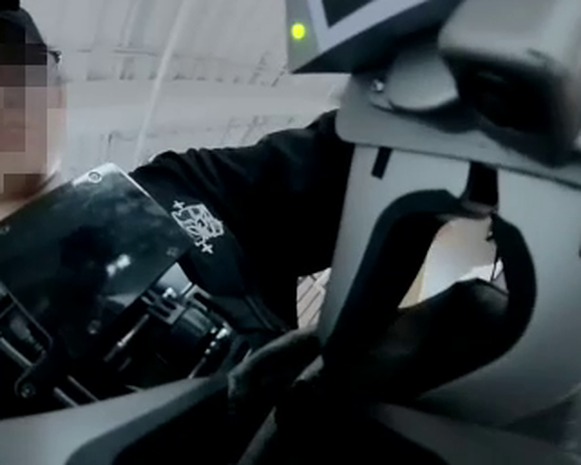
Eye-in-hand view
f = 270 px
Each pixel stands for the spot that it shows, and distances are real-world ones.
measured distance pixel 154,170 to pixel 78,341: 24.1 cm.
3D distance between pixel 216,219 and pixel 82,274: 16.7 cm.
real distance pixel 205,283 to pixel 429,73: 22.3 cm.
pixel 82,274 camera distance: 14.3 cm.
